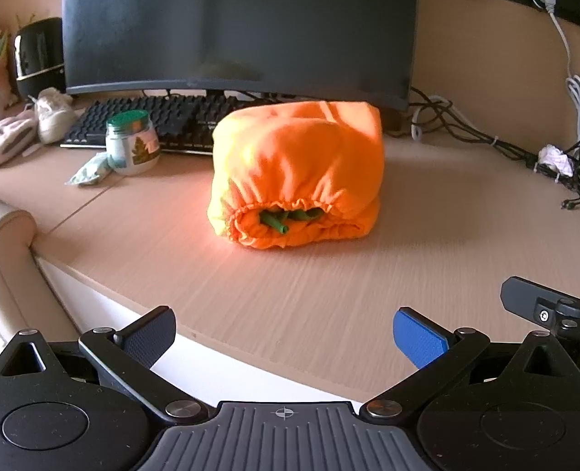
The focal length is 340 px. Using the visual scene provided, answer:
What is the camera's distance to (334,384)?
230 mm

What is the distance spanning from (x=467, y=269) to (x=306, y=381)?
20.2 centimetres

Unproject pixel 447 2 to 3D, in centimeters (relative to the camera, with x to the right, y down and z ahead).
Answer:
(28.6, -41.4, 45.8)

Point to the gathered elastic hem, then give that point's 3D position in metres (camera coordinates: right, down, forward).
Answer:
(283,200), at (-0.006, -0.032, 0.306)

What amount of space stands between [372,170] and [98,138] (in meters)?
0.453

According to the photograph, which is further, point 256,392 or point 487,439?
point 256,392

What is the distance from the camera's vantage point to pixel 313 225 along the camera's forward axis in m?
0.337

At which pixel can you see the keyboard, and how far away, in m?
(163, 122), 0.518 m

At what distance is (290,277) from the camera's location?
12.33 inches

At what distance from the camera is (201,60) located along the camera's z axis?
47.7cm

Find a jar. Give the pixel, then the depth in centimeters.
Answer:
(132, 142), 42.5 centimeters

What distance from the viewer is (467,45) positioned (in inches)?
19.46

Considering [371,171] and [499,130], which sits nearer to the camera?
[371,171]

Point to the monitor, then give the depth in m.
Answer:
[237, 7], 0.417 m

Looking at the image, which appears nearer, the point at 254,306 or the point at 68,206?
the point at 254,306

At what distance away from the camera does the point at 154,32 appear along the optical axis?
1.537 ft

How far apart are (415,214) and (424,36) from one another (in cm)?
37.3

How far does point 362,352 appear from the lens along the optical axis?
0.250 meters

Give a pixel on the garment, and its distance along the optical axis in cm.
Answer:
(295, 181), 30.7 cm

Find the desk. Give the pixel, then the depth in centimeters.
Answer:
(328, 290), 30.0 centimeters

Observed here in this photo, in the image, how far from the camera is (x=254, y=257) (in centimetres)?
33.3

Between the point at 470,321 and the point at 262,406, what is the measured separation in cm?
26.7

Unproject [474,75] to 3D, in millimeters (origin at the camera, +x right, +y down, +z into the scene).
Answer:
(347, -297, 522)
